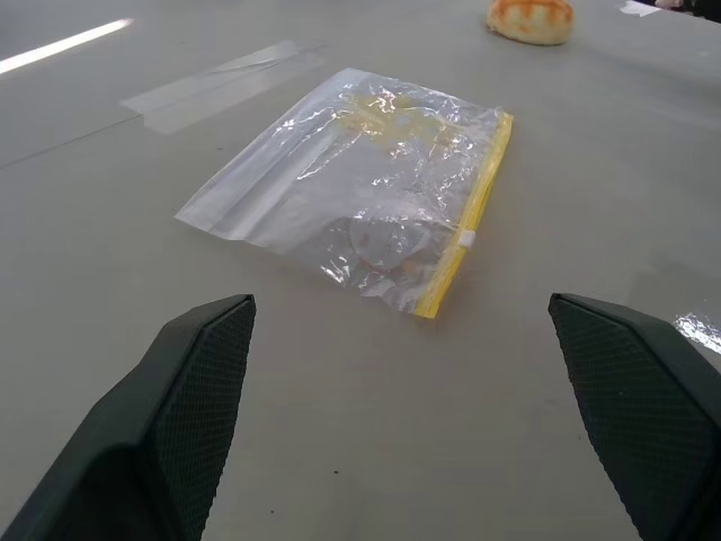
I want to know how far point (222, 322) is from point (599, 395). I need it in centimeters. Reply in plain English.
The real-world distance between point (222, 322) and point (599, 395) is approximately 7.1cm.
At what distance from the camera does point (325, 286) appear (centimeters)? Reply in plain English.
The distance between the lens and point (325, 286) is 20.4cm.
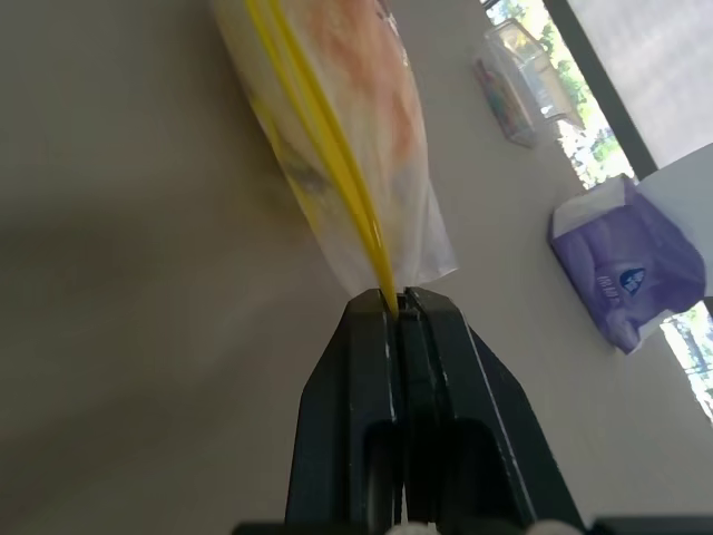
I want to know how far point (656, 135) is from point (647, 202). I need it in centimeters. Reply in plain English.
The real-world distance between point (656, 135) and point (647, 202) is approximately 44.6cm.
At what distance from the camera does point (644, 336) appear (centimeters)? Reply in plain English.
The distance between the lens and point (644, 336) is 35.6cm.
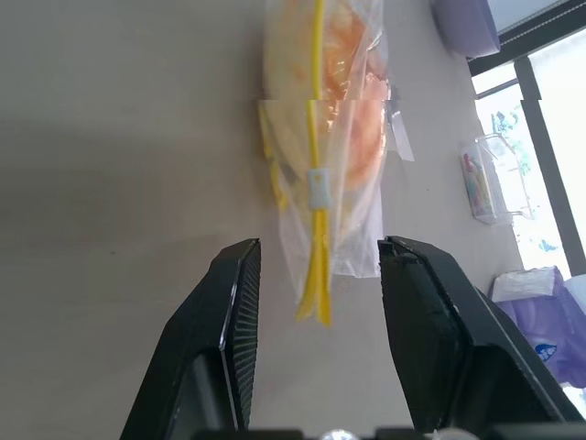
I want to know how far point (83, 134) is from point (34, 317). I need it in centimeters. Reply in plain English.
The real-world distance between point (83, 134) and point (34, 317) is approximately 5.1cm.
At what distance from the camera does point (232, 189) appear (centimeters)? Reply in plain English.
The distance between the lens and point (232, 189) is 14.0cm.
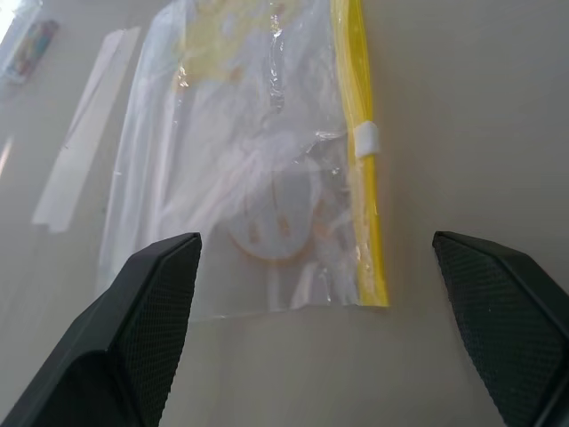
I want to know how far point (462, 293) is from point (200, 60). I need it in centimeters. Reply in plain English.
The real-world distance between point (462, 293) and point (200, 60) is approximately 16.7cm.
At what distance from the camera does point (190, 22) appear (centimeters)? Reply in plain English.
The distance between the lens and point (190, 22) is 20.7cm.
